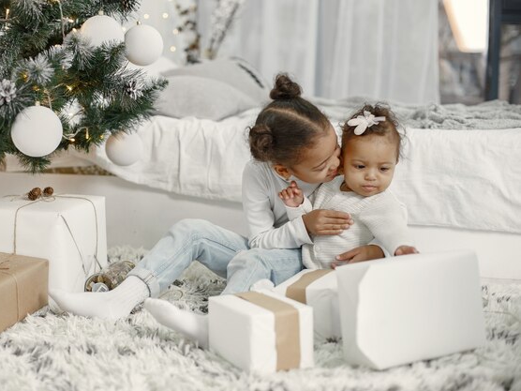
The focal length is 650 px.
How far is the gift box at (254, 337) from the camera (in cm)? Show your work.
Edges: (208, 332), (313, 332)
Actual span ~ 17.1 cm
Span in pixels = 313 - 208 = 105 px
Distance = focal length * actual span / span in pixels = 650 * 17.1 / 105 = 105.9 cm
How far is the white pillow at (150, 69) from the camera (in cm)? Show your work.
Edges: (127, 67), (178, 66)
Actual span ~ 22.2 cm
Span in pixels = sqrt((178 - 127)**2 + (67 - 66)**2) = 51 px
Distance = focal length * actual span / span in pixels = 650 * 22.2 / 51 = 282.9 cm
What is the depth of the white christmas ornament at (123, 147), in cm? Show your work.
Edges: (105, 149), (142, 149)
Actual span ~ 9.3 cm
Span in pixels = 142 - 105 = 37 px
Distance = focal length * actual span / span in pixels = 650 * 9.3 / 37 = 163.4 cm
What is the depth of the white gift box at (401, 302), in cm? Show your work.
Edges: (339, 319), (482, 302)
Actual span ~ 23.7 cm
Span in pixels = sqrt((482 - 339)**2 + (319 - 302)**2) = 144 px
Distance = focal length * actual span / span in pixels = 650 * 23.7 / 144 = 107.0 cm
